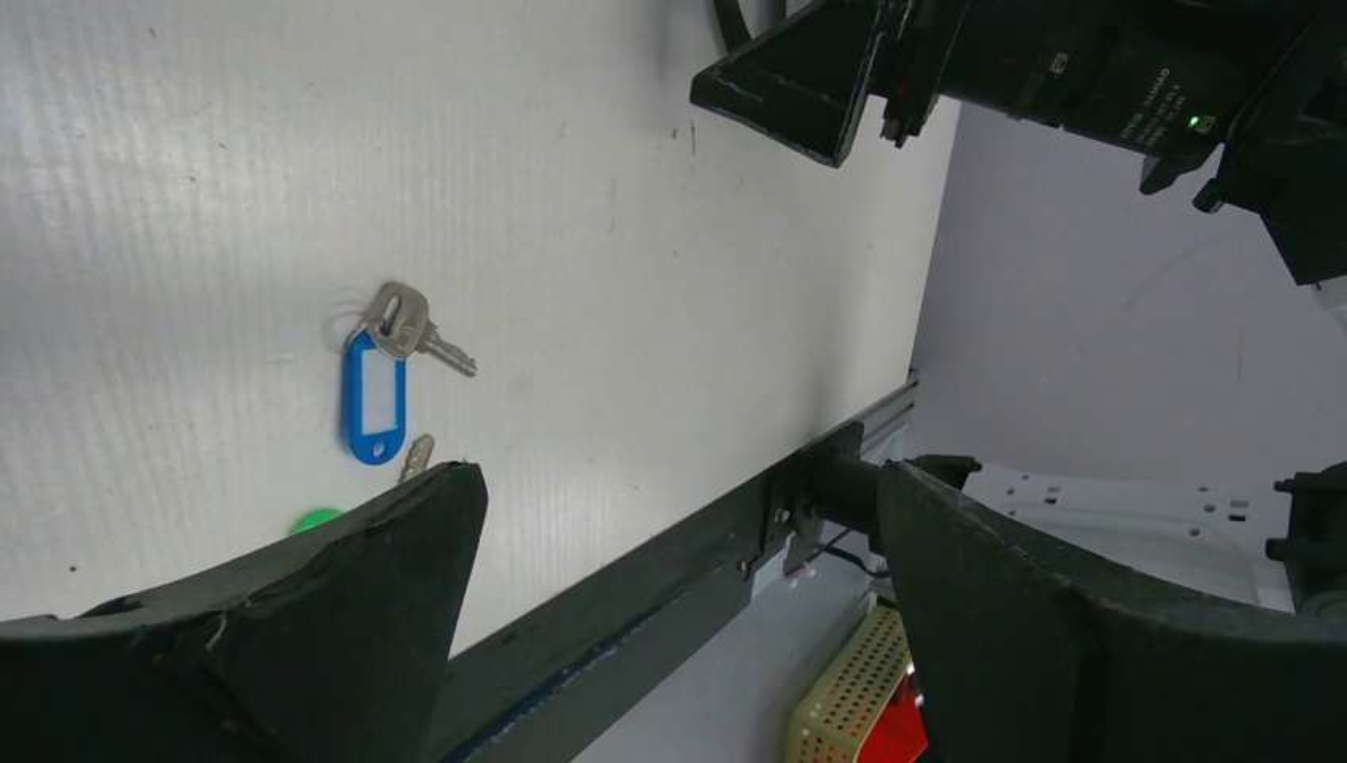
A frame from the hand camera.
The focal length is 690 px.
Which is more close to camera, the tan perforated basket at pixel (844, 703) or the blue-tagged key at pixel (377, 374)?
blue-tagged key
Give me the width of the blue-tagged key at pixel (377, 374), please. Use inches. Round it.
1
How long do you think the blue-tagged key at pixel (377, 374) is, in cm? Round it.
4
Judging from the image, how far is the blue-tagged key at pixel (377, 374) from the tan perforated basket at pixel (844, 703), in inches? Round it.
28
